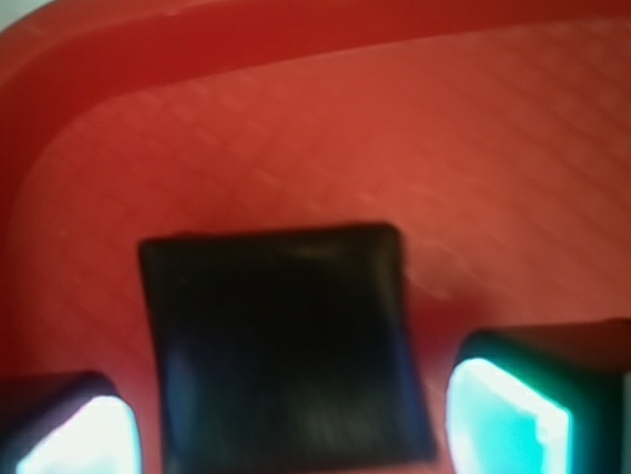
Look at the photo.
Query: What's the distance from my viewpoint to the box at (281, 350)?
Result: 6.6 cm
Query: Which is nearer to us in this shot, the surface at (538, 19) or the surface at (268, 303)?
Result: The surface at (268, 303)
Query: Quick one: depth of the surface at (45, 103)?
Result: 8.5 cm
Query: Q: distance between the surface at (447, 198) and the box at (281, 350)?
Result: 5.0 cm
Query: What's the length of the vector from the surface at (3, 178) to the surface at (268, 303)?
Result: 6.9 cm
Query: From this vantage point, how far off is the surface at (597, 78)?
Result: 9.6 cm
